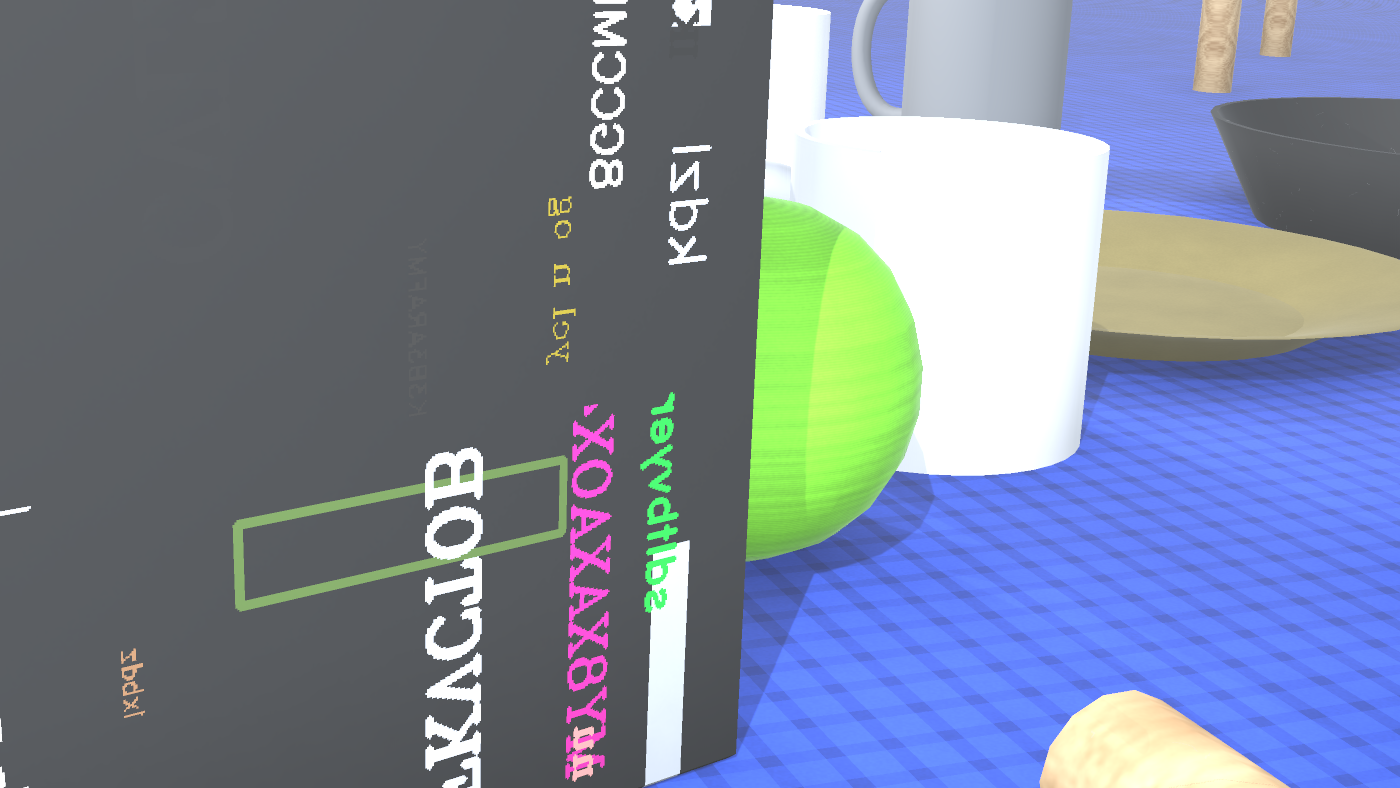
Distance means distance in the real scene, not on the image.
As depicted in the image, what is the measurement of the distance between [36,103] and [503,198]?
0.06 m

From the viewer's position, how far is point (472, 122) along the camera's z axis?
234 mm

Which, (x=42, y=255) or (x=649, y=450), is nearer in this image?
(x=42, y=255)

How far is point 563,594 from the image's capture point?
0.26 m

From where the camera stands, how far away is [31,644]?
21.3 centimetres

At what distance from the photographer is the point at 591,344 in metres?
0.26

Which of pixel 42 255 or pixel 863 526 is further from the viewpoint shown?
pixel 863 526

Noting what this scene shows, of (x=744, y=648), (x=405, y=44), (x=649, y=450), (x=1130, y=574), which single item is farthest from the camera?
(x=1130, y=574)

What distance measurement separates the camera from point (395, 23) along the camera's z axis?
0.735 ft

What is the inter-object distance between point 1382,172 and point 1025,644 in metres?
0.45

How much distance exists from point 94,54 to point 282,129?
0.080 ft

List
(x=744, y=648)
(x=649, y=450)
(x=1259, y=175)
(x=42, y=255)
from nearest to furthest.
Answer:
(x=42, y=255)
(x=649, y=450)
(x=744, y=648)
(x=1259, y=175)

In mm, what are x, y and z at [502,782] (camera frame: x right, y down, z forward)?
(-29, 57, 264)

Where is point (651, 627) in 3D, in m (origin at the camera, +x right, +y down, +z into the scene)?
(-0.007, 0.036, 0.276)

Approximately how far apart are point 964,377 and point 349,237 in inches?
9.22

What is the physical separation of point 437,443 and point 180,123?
0.06 metres

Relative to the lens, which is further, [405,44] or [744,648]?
[744,648]

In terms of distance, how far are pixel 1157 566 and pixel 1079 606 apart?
0.106ft

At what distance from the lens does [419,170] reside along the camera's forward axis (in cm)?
23.1

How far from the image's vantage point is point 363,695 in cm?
24.5

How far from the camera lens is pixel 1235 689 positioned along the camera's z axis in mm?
328

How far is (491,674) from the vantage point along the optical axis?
258 mm

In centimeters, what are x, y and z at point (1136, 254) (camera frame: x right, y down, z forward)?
(16.5, -5.3, 68.3)
